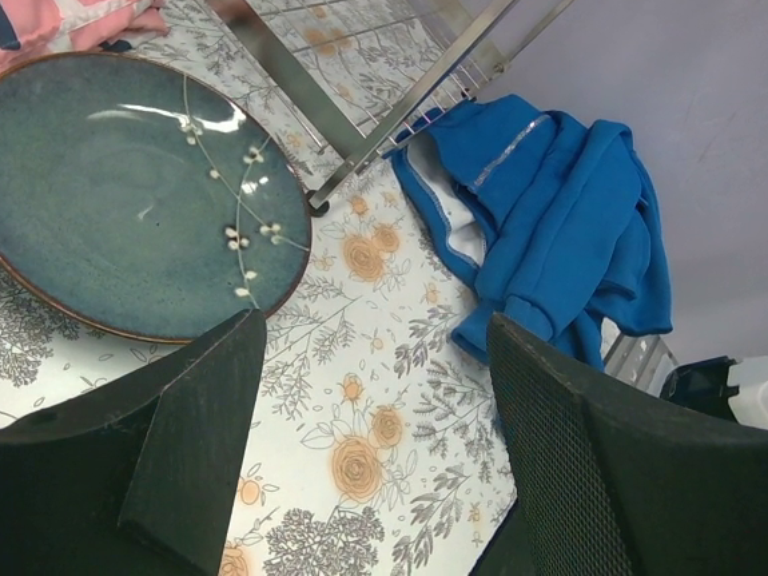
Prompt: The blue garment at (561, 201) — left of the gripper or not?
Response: no

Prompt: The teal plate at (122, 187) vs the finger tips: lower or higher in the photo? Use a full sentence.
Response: The teal plate at (122, 187) is higher in the photo.

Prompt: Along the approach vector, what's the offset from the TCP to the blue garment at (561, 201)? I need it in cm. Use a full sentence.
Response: Depth-wise, along the approach, the blue garment at (561, 201) lies in front of the fingers by 31.4 cm.

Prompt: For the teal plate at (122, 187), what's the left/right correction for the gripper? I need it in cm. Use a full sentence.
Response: To line the gripper up with the teal plate at (122, 187), it needs to move 16.1 cm to the left.

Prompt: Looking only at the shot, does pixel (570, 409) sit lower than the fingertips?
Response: Yes.

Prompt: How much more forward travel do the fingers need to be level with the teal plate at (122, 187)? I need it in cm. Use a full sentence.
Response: The remaining forward travel before the fingers are even with the teal plate at (122, 187) is 16.4 cm.

